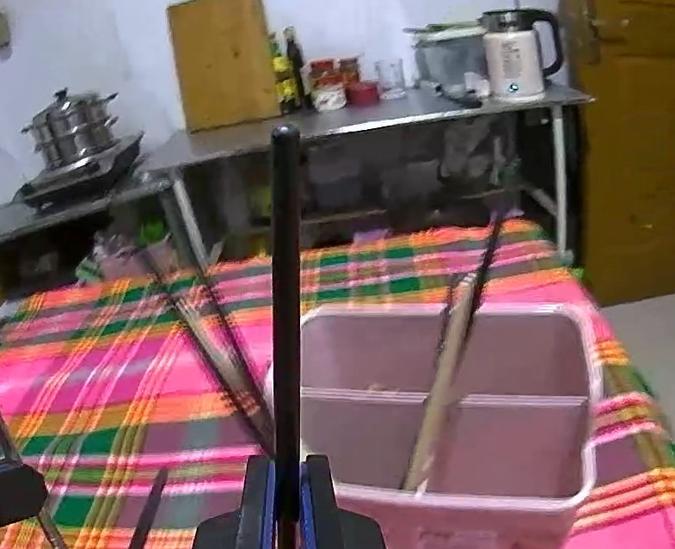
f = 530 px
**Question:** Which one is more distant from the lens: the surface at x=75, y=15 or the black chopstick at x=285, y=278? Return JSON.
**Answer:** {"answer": "surface at x=75, y=15"}

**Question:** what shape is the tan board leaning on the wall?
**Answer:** a flat rectangle

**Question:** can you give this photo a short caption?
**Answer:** gripper holding a black stick over a colorful plaid tablecloth

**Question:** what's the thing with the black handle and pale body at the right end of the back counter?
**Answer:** it looks like an electric kettle.

